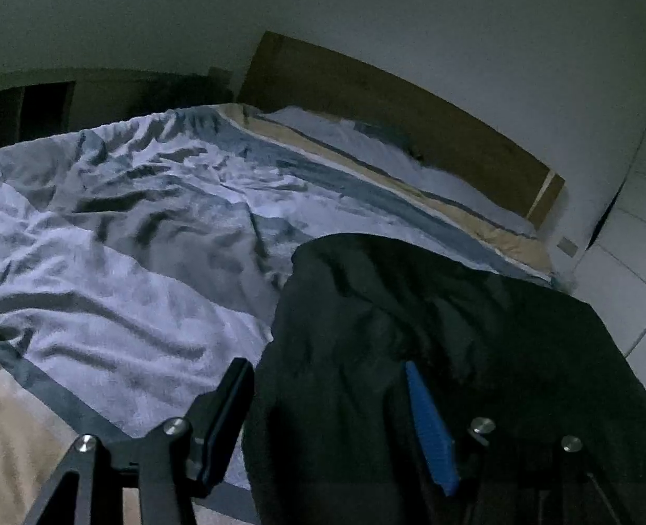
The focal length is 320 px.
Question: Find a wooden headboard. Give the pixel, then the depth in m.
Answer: x=386, y=119, 1.5 meters

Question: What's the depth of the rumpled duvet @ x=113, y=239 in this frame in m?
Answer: 0.3

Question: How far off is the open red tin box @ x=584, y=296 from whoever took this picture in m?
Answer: not visible

